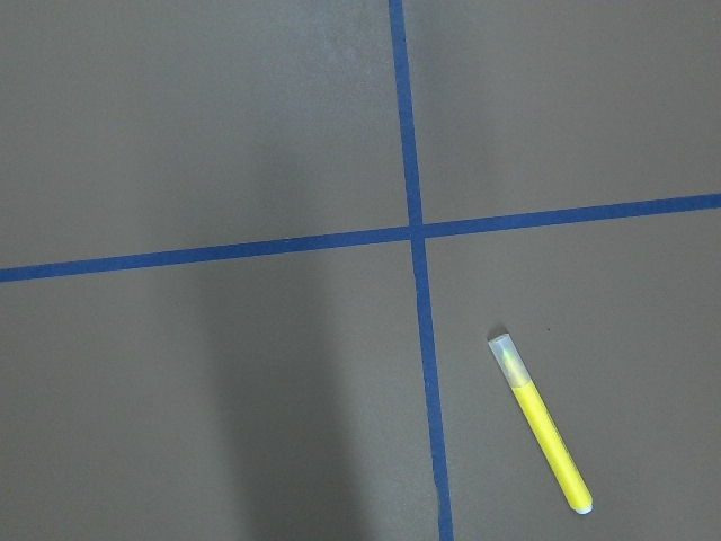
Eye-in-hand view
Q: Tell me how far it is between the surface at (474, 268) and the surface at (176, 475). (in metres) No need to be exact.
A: 0.27 m
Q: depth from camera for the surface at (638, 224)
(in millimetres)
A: 367 mm
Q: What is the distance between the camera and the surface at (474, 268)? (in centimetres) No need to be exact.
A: 37 cm
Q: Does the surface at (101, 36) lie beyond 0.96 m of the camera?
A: nope
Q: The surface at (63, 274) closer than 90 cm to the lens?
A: yep
